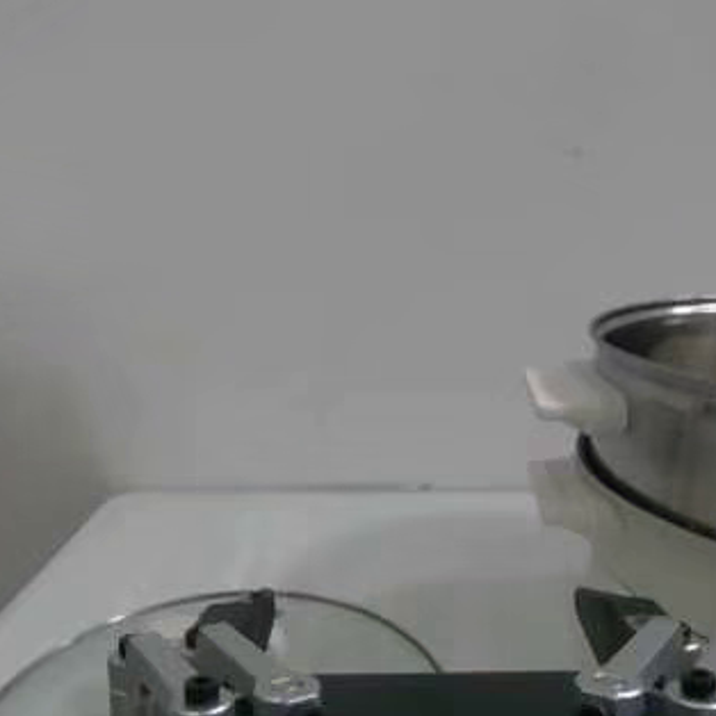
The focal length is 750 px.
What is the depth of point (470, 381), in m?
0.731
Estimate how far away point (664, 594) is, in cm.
36.8
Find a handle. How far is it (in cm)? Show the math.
Pixel: (575, 397)
Opposite edges: (534, 406), (622, 392)
Apparent span = sqrt((622 - 534)^2 + (406 - 392)^2) = 89 px
Physical span ≈ 4.4 cm
Depth = focal length * physical span / apparent span = 750 * 4.4 / 89 = 37.1 cm
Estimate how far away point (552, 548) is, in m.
0.647
